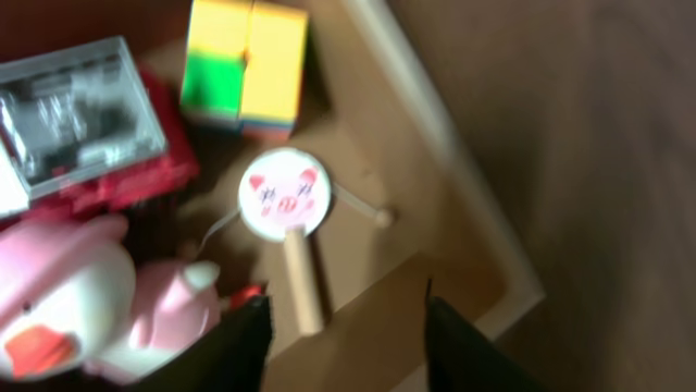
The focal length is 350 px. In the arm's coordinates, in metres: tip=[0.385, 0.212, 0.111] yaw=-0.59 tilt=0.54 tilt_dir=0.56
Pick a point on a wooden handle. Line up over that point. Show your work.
Wooden handle: pixel (298, 255)
Going straight down, the gripper lands at: (298, 266)
Gap right in the picture ≈ 0.001 m
Gap up in the picture ≈ 0.006 m
Picture right, in the arm's axes = (cos(yaw), sin(yaw)) = (cos(-0.59), sin(-0.59)) = (0.831, -0.556)
Picture up, in the arm's axes = (-sin(yaw), cos(yaw)) = (0.556, 0.831)
Move = gap right × picture right + gap up × picture up = 0.001 × (0.831, -0.556) + 0.006 × (0.556, 0.831) = (0.004, 0.004) m
Goal = tip + move = (0.385, 0.212) + (0.004, 0.004) = (0.389, 0.216) m
Distance to move = √(0.004² + 0.004²) = 0.006 m
Already lined up (within 0.02 m)? 0.006 < 0.02, so yes
